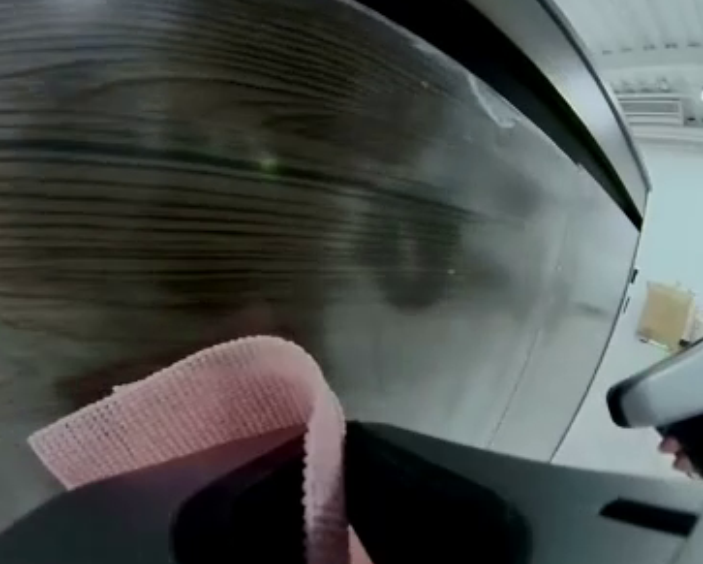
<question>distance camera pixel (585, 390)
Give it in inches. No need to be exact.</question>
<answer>I'd say 18 in.</answer>
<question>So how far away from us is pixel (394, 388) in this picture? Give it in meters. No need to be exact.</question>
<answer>It's about 0.14 m away.</answer>
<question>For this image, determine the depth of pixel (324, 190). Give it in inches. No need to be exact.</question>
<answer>Estimated at 4 in.</answer>
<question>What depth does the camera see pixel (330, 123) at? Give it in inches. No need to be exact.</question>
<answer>That's 3 in.</answer>
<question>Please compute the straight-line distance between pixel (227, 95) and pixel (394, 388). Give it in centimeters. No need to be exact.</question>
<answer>About 14 cm, straight-line.</answer>
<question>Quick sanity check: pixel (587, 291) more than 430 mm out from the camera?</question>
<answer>No.</answer>
